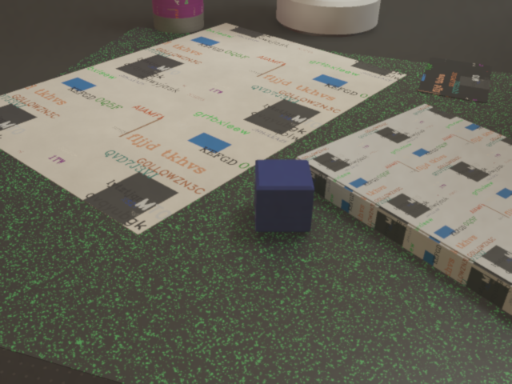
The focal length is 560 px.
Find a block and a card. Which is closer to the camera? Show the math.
Block: pixel (283, 195), depth ≈ 27.8 cm
Card: pixel (456, 80), depth ≈ 47.0 cm
Compare the depths: 27.8 < 47.0
Closer: block
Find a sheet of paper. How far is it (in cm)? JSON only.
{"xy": [178, 118], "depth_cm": 40.1}
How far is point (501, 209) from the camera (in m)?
0.288
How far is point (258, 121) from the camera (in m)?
0.399
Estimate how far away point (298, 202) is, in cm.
28.1
